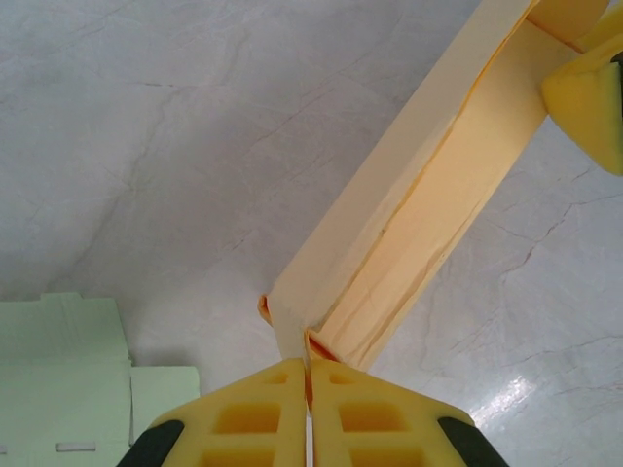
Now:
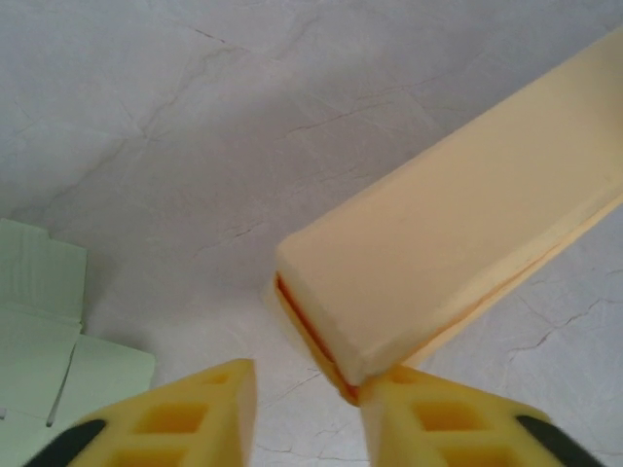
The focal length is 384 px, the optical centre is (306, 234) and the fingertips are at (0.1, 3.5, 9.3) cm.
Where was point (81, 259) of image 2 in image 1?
[112, 307]
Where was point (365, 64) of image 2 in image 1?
[300, 63]
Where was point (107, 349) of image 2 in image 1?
[157, 373]
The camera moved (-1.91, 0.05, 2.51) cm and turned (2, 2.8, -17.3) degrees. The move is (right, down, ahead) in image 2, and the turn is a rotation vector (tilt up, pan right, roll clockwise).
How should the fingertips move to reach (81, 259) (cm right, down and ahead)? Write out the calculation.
Same point in image 1: (112, 307)
Lens distortion: small
With the camera's turn undone = (112, 307) rotated by (-2, -2.8, 17.3) degrees = (72, 257)
Parallax in x = 72 - 81 = -9 px, too small to triangulate
Depth by eye ≈ 16.0 cm
Right of the camera = (x - centre x) · depth / focal length = (81 - 306) · 16.0 / 384 = -9.4 cm
Down from the camera = (y - centre y) · depth / focal length = (259 - 234) · 16.0 / 384 = 1.0 cm
From the fingertips = (right, down, depth) - fingertips = (-9.4, 1.0, 16.0) - (0.1, 3.5, 9.3) = (-9.5, -2.5, 6.7) cm
Is that point where the fingertips would close? no
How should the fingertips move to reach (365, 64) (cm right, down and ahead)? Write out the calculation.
Same point in image 1: (300, 63)
Lens distortion: small
With the camera's turn undone = (300, 63) rotated by (-2, -2.8, 17.3) degrees = (330, 82)
Parallax in x = 330 - 365 = -35 px
Pixels from centre = 330 - 306 = 24 px
Depth = (focal length · move right - pixels from centre · move ahead) / parallax = (384 · (-1.91) - 24 · 2.51) / (-35) = (-733.44 - 60.24) / (-35) = -793.68 / (-35) = 22.7 cm
Right of the camera ≈ 3.6 cm
Down from the camera ≈ -10.2 cm
From the fingertips = (right, down, depth) - fingertips = (3.6, -10.2, 22.7) - (0.1, 3.5, 9.3) = (3.5, -13.7, 13.4) cm
Is that point where the fingertips would close? no
